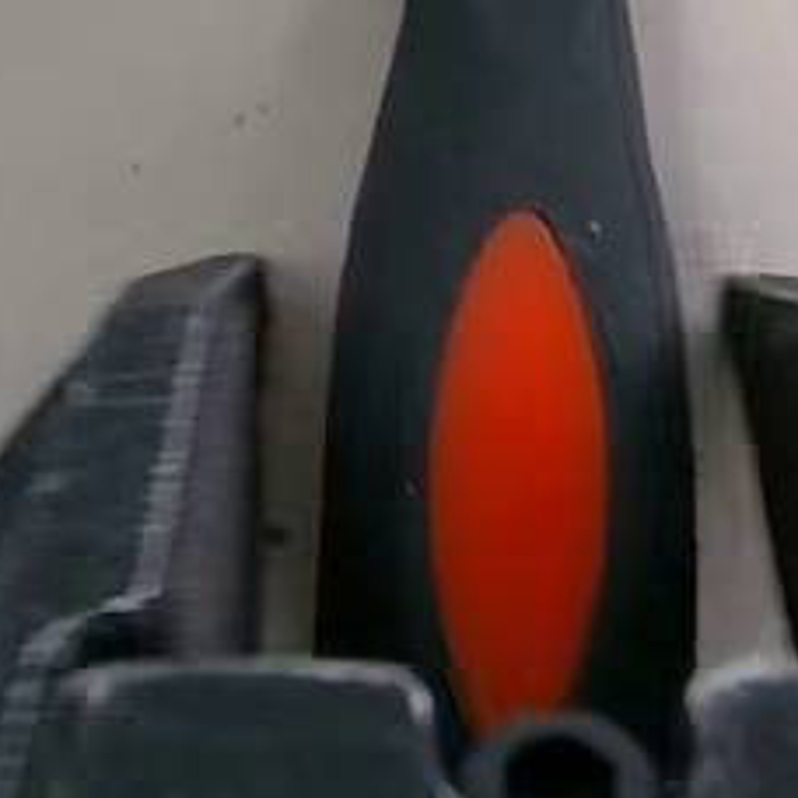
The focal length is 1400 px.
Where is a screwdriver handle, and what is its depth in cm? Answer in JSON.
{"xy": [512, 386], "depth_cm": 9.1}
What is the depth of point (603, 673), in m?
0.084
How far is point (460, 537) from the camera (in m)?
0.087
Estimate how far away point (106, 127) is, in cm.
11.7
